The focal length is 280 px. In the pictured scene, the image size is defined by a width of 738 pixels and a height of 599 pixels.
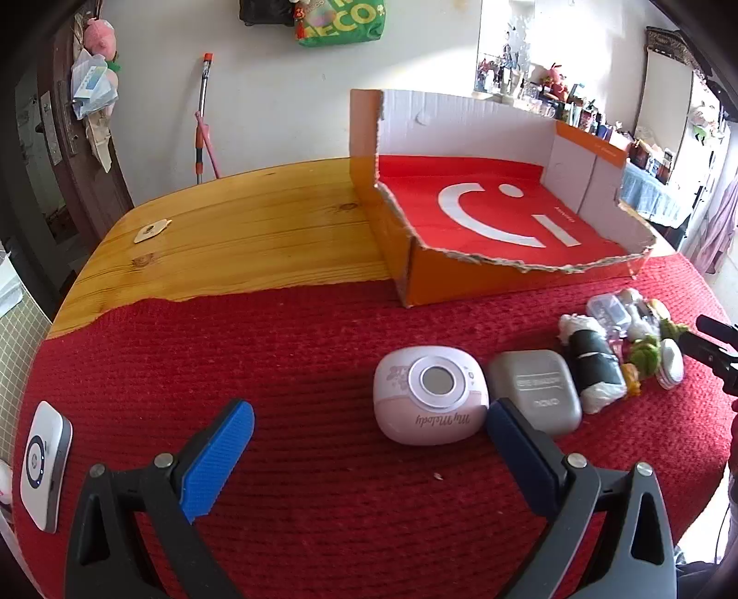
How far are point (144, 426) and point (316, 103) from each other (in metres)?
1.277

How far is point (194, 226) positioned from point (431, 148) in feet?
0.932

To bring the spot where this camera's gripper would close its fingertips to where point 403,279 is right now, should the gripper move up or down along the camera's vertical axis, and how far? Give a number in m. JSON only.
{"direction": "up", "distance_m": 0.058}

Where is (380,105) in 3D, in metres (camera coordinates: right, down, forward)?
(0.007, -0.142, 0.148)

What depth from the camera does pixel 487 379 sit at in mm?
128

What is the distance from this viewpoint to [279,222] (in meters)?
0.248

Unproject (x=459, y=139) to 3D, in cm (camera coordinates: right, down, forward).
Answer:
(10.8, -21.7, 27.6)

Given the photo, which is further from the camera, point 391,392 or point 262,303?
point 262,303

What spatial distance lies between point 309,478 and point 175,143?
1474 mm

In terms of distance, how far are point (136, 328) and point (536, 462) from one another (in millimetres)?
244

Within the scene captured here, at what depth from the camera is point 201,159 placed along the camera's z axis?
2.925 ft

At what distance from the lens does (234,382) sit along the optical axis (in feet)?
0.450

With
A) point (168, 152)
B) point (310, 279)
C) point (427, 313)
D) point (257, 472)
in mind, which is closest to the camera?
point (257, 472)

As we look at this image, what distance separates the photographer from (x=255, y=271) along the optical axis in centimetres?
20.1

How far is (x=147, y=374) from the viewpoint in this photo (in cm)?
13.6

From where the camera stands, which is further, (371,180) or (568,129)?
(568,129)

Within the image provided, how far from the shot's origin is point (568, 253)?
0.691 ft

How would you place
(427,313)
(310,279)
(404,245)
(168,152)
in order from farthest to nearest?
(168,152) > (310,279) > (427,313) > (404,245)

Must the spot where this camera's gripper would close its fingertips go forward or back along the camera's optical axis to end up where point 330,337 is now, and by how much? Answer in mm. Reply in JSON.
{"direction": "forward", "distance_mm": 26}

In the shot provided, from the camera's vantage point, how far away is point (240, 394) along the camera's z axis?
133 mm

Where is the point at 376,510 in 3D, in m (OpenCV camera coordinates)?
(0.003, 0.080, 0.099)

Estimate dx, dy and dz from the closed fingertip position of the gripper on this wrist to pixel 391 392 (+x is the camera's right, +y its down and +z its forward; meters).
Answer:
(0.009, -0.006, -0.019)

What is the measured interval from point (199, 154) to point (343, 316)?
1.179m

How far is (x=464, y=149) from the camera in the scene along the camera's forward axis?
286 millimetres

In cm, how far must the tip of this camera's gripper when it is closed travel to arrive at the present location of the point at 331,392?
1.9

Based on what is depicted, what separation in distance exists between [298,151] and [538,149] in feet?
3.659

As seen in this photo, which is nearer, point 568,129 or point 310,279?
point 310,279
